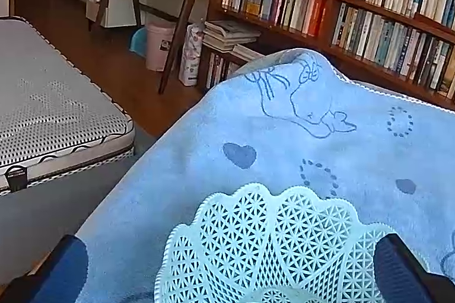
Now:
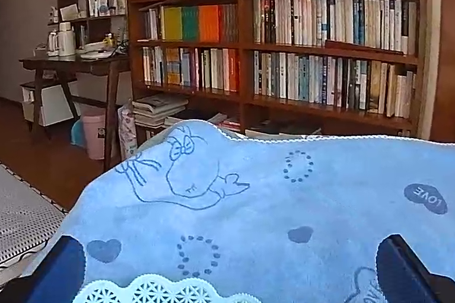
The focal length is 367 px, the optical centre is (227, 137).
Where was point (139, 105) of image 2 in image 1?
[211, 26]
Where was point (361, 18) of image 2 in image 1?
[454, 2]
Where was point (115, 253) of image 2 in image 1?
[250, 160]
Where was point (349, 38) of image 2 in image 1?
[437, 17]
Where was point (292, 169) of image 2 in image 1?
[394, 123]
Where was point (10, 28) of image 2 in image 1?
out of view
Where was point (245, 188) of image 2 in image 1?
[352, 128]
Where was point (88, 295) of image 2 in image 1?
[241, 198]
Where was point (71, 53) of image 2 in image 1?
out of view
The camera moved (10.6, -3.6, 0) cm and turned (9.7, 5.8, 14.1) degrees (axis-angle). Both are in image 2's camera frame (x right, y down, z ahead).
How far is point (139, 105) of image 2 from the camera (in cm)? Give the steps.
Match in image 1: (211, 26)
Lens distortion: too large to triangulate
Estimated depth ~ 211.9 cm
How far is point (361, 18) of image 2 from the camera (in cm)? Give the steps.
Match in image 1: (454, 2)
Lens distortion: too large to triangulate
Estimated depth ~ 134.5 cm
